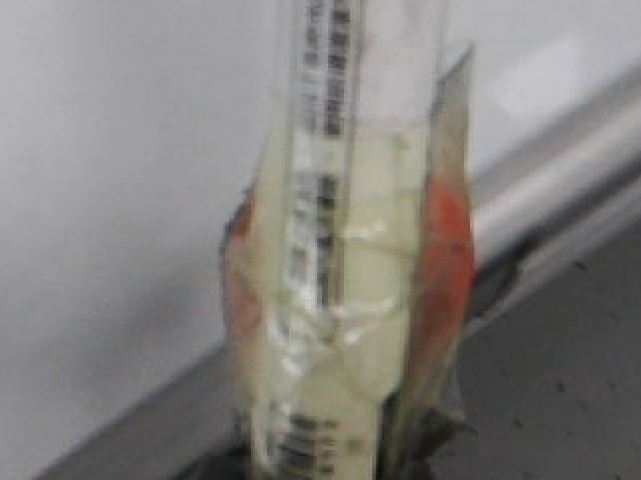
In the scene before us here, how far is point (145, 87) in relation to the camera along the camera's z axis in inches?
6.14

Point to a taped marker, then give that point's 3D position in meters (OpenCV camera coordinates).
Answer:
[350, 215], at (0.003, -0.002, 0.087)

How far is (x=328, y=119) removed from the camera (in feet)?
0.28

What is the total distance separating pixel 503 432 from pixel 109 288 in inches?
33.58

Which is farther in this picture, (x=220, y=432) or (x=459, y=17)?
(x=220, y=432)

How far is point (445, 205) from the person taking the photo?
97 mm

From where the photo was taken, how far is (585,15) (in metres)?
0.18

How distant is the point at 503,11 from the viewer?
0.18 meters

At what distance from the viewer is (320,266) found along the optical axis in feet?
0.29

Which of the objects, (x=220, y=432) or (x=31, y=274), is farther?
(x=220, y=432)

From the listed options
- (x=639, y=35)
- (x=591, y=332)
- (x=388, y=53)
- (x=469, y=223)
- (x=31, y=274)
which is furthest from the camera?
(x=591, y=332)

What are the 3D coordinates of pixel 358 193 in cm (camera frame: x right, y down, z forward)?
(0.3, -0.4, 8.6)

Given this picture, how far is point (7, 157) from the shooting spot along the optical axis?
0.15 meters

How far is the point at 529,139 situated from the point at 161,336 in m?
0.08

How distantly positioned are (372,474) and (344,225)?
2.8 cm

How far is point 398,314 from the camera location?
9.2 centimetres

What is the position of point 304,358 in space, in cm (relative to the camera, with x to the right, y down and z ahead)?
(-0.2, 1.1, 9.3)

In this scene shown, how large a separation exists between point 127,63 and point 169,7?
0.01 metres
